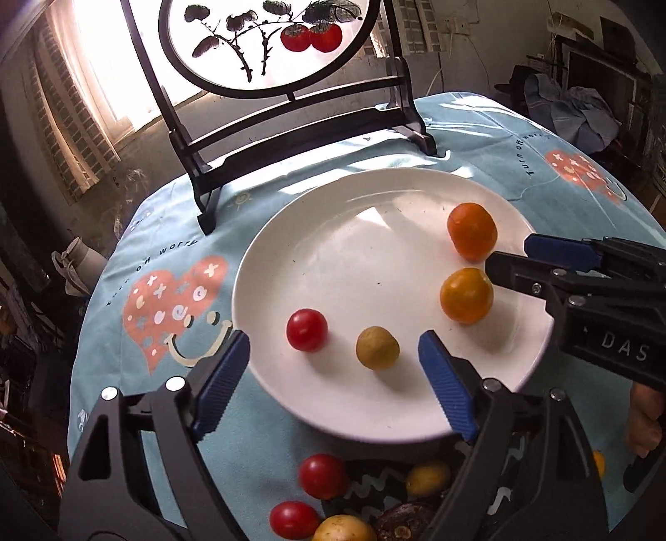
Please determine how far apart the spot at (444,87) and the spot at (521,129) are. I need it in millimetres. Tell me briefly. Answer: I'd say 729 millimetres.
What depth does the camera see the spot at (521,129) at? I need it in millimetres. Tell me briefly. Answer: 318 millimetres, roughly.
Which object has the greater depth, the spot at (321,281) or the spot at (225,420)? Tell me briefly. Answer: The spot at (321,281) is deeper.
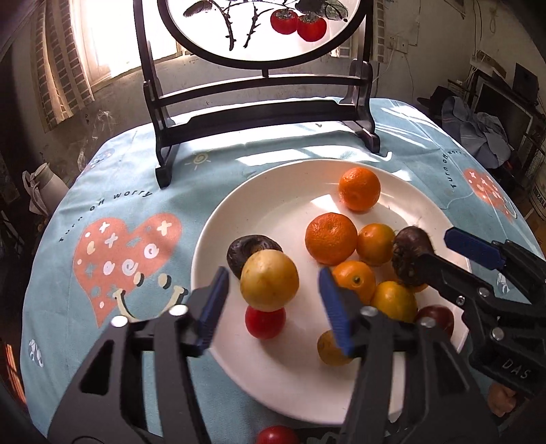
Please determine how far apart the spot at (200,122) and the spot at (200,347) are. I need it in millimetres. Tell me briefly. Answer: I'd say 311 millimetres.
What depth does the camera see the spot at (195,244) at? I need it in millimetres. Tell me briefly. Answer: 200 millimetres, roughly.
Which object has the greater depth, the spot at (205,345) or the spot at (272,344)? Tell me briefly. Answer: The spot at (272,344) is deeper.
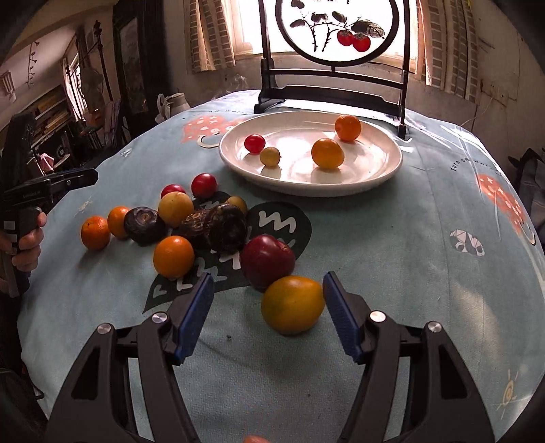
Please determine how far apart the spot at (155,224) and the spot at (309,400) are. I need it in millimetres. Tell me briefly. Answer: I'd say 207 millimetres.
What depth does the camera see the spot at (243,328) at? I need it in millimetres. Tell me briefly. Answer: 135 millimetres, roughly.
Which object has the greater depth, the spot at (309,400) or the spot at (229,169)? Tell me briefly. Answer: The spot at (229,169) is deeper.
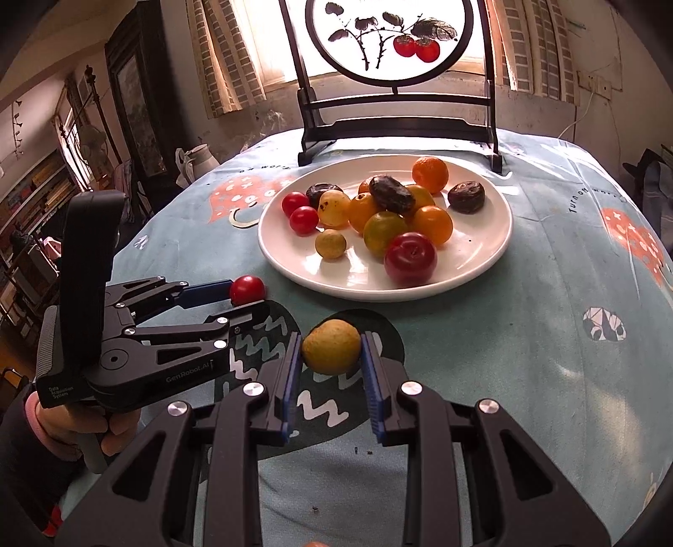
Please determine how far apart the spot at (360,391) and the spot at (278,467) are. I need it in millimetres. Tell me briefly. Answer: I'd say 73 millimetres.
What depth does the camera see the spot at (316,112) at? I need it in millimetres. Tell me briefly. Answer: 450 millimetres, roughly.
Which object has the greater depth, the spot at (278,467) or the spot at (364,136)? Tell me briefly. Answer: The spot at (364,136) is deeper.
